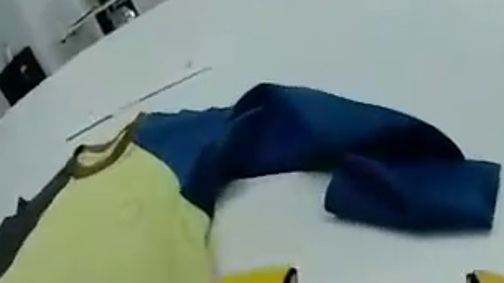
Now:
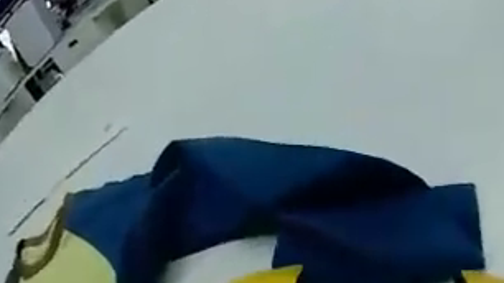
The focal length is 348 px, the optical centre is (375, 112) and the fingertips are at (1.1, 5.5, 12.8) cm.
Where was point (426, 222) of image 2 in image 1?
[457, 184]
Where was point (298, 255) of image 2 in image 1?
[349, 191]
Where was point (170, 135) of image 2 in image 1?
[257, 79]
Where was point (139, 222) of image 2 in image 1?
[212, 145]
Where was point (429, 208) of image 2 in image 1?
[461, 174]
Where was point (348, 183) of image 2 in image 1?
[403, 138]
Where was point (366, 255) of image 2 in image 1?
[408, 198]
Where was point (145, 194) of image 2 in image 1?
[223, 124]
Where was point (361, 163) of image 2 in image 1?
[416, 124]
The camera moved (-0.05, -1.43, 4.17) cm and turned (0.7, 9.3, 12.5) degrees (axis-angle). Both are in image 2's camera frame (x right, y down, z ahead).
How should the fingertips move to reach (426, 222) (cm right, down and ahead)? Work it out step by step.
Match in image 1: (457, 184)
Lens distortion: small
With the camera's turn undone = (457, 184) rotated by (-0.7, -9.3, -12.5) degrees = (413, 173)
Parallax in y = 173 - 222 = -49 px
Pixels from centre = 173 - 112 = 61 px
Depth = (focal length * move down - pixels from centre * move ahead) / parallax = (348 * (-1.43) - 61 * 4.17) / (-49) = (-497.64 - 254.37) / (-49) = -752.01 / (-49) = 15.3 cm
Right of the camera: about 2.3 cm
Down from the camera: about 5.0 cm
Offset = (right, down, depth) - fingertips = (2.3, 5.0, 15.3) - (1.1, 5.5, 12.8) = (1.2, -0.5, 2.5) cm
Would the fingertips close on that exact spot? no
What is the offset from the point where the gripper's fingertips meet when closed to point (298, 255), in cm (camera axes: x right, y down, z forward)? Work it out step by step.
Match in image 1: (349, 191)
Lens distortion: too large to triangulate
Estimated depth: about 14.8 cm
Right of the camera: about -3.5 cm
Down from the camera: about 6.6 cm
Offset = (right, down, depth) - fingertips = (-3.5, 6.6, 14.8) - (1.1, 5.5, 12.8) = (-4.6, 1.1, 2.0) cm
Would the fingertips close on that exact spot? no
